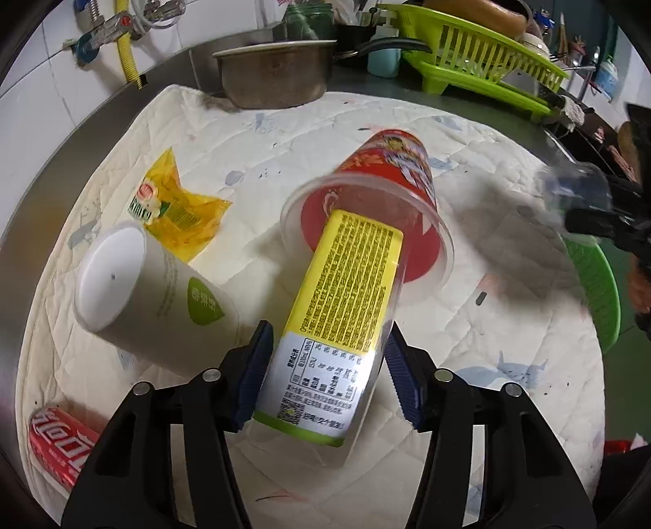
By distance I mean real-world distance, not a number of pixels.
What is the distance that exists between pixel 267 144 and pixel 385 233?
0.206 metres

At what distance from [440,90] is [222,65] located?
39.0 cm

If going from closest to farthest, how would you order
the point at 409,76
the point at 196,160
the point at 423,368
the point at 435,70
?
the point at 423,368, the point at 196,160, the point at 435,70, the point at 409,76

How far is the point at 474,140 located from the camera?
26.4 cm

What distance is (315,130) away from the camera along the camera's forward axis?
0.264m

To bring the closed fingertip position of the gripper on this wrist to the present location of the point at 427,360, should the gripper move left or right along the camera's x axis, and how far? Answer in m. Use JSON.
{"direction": "right", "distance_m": 0.038}

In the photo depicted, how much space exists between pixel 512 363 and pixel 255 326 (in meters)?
0.178

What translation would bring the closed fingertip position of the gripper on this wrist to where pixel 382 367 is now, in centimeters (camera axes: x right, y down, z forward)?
(3.3, 2.7, 0.6)

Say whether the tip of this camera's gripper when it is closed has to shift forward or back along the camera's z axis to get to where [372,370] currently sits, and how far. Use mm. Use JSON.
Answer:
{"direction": "back", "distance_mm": 44}

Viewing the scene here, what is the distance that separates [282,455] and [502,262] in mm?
210

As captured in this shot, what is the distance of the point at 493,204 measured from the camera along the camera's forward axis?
20.4 cm

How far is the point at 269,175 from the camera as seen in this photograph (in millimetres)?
221

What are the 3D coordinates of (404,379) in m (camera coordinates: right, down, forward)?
(0.028, 0.043, 0.083)

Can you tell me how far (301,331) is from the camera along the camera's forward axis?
3.50 inches

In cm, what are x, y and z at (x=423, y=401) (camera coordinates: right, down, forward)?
(3.1, 4.4, 6.7)

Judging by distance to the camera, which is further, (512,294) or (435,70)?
(435,70)

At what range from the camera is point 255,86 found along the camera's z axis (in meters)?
0.263

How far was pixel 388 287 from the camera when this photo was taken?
0.098 m

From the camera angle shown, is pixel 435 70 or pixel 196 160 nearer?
pixel 196 160

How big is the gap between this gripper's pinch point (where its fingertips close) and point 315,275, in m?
0.043

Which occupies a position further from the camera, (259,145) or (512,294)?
(259,145)

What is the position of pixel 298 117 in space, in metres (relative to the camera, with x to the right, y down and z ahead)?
(-0.038, -0.187, 0.282)

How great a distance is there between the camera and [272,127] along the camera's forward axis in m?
0.270

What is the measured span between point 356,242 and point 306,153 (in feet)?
0.565

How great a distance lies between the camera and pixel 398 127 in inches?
10.56

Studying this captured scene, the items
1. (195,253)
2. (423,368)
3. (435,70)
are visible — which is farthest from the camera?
(435,70)

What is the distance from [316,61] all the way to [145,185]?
10.71 inches
